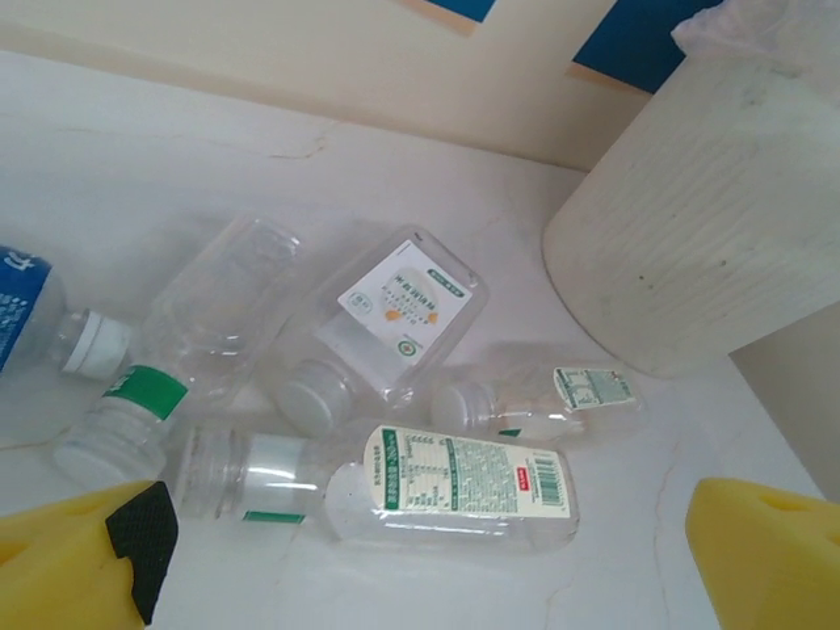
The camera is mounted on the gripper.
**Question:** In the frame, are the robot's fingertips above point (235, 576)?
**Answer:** yes

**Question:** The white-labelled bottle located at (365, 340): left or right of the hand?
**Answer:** left

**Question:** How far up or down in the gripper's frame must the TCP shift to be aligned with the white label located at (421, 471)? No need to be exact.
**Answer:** down 4 in

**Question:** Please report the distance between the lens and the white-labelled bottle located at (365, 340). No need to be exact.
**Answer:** 12 in

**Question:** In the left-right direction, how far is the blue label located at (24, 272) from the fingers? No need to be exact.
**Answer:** left 7 in

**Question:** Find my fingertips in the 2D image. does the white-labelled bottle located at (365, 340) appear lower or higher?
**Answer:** higher

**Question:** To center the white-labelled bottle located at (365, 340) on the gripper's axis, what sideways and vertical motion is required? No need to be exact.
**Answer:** left 1 in, then down 3 in

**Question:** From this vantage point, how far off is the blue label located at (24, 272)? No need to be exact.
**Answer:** 9 in

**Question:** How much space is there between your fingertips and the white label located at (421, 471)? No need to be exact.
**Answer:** 6 in

